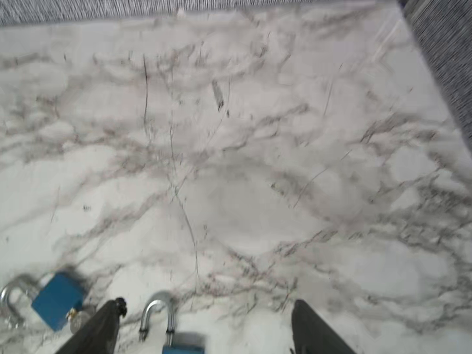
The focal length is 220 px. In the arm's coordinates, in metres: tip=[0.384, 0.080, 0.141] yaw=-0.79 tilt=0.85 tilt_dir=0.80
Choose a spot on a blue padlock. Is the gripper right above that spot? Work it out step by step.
Blue padlock: pixel (58, 301)
Where the gripper would land: (210, 296)
Offset right in the image ~ -0.141 m
Offset up in the image ~ -0.003 m
Image right, in the arm's axes = (cos(yaw), sin(yaw)) = (cos(-0.79), sin(-0.79)) = (0.704, -0.710)
Image up, in the arm's axes = (-sin(yaw), cos(yaw)) = (0.710, 0.704)
Move = offset right * image right + offset up * image up = -0.141 * (0.704, -0.710) + (-0.003) * (0.710, 0.704) = (-0.101, 0.098) m
Goal = tip + move = (0.384, 0.080) + (-0.101, 0.098) = (0.283, 0.178) m
Length of the move = sqrt((-0.101)**2 + 0.098**2) = 0.141 m
Lined up (within 0.02 m)? 0.141 >= 0.02, so no
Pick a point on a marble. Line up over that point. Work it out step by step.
Marble: pixel (234, 160)
Where the gripper would land: (210, 296)
Offset right in the image ~ 0.029 m
Offset up in the image ~ 0.137 m
Image right, in the arm's axes = (cos(yaw), sin(yaw)) = (cos(-0.79), sin(-0.79)) = (0.704, -0.710)
Image up, in the arm's axes = (-sin(yaw), cos(yaw)) = (0.710, 0.704)
Move = offset right * image right + offset up * image up = 0.029 * (0.704, -0.710) + 0.137 * (0.710, 0.704) = (0.118, 0.076) m
Goal = tip + move = (0.384, 0.080) + (0.118, 0.076) = (0.502, 0.156) m
Length of the move = sqrt(0.118**2 + 0.076**2) = 0.140 m
Lined up before the move (within 0.02 m)? 0.140 >= 0.02, so no
